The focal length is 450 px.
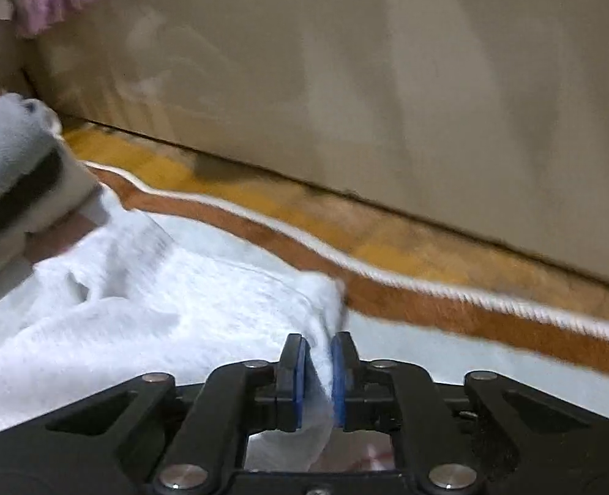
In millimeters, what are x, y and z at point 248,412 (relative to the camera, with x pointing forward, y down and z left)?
(85, 32, 11)

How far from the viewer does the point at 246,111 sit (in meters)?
0.30

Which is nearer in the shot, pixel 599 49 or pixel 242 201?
pixel 599 49

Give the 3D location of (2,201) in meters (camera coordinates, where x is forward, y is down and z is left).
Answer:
(0.318, -0.037, 0.252)

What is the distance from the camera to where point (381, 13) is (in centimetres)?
17.8

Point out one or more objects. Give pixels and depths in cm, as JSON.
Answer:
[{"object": "beige panel", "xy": [446, 62], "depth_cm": 17.3}]

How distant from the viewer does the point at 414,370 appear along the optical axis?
0.10 meters

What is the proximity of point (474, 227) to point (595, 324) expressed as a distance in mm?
80

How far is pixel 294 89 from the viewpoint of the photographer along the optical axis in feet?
0.82

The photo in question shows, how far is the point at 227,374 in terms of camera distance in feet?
0.31

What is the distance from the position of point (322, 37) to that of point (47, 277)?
262 millimetres

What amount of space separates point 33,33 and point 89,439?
585 mm

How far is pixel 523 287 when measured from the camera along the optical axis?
0.628 feet

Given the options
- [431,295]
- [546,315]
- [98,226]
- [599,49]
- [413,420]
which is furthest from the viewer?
[98,226]

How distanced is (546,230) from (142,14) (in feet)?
1.04

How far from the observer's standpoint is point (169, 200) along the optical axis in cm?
34.3

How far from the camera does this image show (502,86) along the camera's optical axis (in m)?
0.16

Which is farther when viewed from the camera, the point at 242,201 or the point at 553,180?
the point at 242,201
